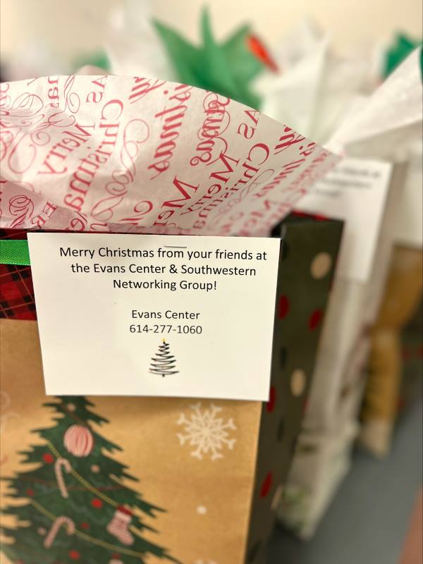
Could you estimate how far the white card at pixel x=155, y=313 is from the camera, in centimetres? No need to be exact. Roughly 28 centimetres from the viewpoint.
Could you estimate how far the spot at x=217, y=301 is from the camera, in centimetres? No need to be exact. Roughly 28 centimetres from the viewpoint.
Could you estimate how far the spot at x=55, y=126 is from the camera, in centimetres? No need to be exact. Roughly 25 centimetres from the viewpoint.
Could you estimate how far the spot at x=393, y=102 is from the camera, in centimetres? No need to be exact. Roughly 34 centimetres from the viewpoint.
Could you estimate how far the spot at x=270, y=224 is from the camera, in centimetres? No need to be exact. Roughly 33 centimetres from the viewpoint.
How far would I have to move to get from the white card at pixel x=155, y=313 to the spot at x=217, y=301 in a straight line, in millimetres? Around 27 millimetres.
